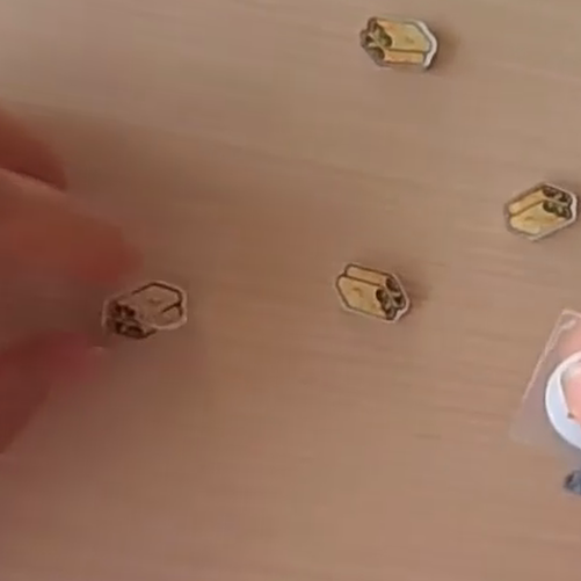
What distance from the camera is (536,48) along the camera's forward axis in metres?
0.193

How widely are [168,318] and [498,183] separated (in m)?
0.077

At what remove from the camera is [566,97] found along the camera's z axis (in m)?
0.194

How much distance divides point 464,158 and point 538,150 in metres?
0.017

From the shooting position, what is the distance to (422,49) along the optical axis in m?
0.192

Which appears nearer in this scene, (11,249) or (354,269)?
(11,249)

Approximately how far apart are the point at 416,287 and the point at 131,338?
0.062 metres

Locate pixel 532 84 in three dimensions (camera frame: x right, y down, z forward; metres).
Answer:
(0.054, -0.046, 0.193)

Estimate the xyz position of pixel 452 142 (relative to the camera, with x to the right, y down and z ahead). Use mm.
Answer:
(36, -33, 194)

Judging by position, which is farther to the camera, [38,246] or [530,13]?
[530,13]

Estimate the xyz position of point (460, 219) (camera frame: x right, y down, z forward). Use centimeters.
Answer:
(3.8, -1.6, 19.4)

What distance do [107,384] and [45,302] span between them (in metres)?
0.021

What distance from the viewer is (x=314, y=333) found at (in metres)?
0.197

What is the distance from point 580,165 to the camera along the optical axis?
194 mm

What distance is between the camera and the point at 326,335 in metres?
0.197

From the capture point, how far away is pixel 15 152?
0.166 m

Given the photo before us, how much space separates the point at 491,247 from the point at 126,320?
8.0cm

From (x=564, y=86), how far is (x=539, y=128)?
0.011 m

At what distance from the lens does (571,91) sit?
19.4cm

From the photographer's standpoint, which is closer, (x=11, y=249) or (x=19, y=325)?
(x=11, y=249)

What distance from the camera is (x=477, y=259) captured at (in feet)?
0.637
